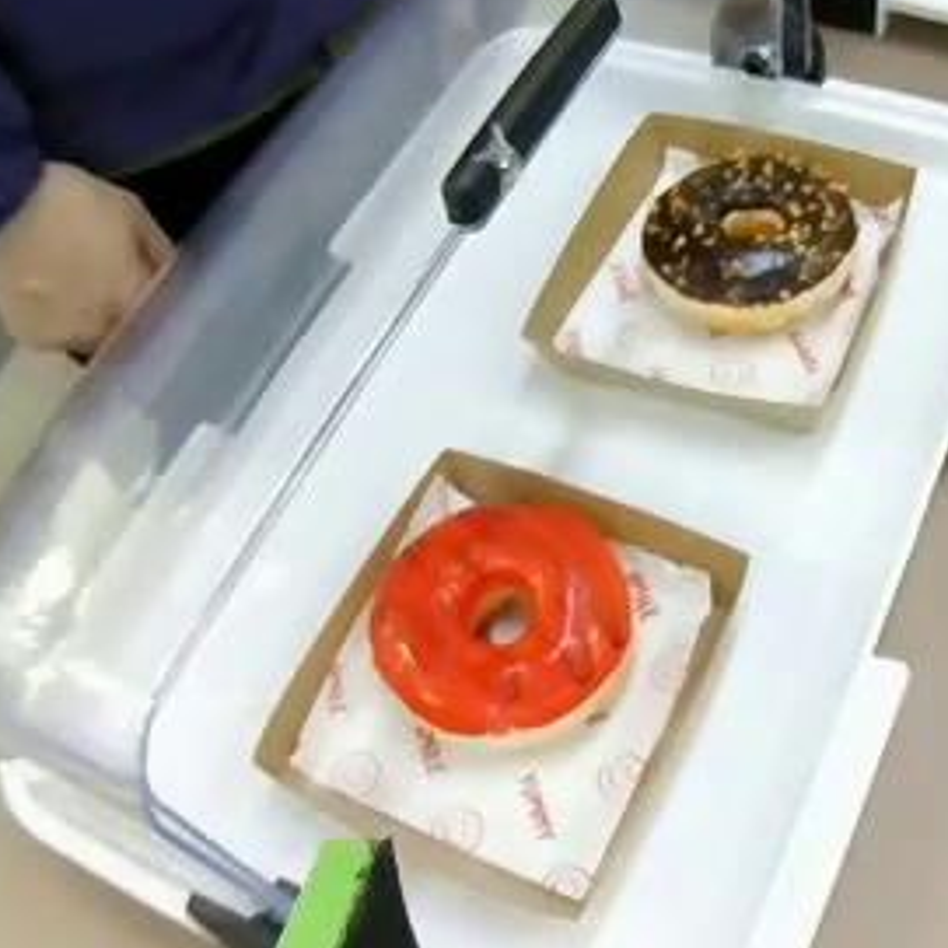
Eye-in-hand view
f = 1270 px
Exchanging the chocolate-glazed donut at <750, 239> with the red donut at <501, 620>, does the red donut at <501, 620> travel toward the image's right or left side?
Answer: right
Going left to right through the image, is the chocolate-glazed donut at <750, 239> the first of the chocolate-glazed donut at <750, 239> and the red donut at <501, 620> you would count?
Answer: no
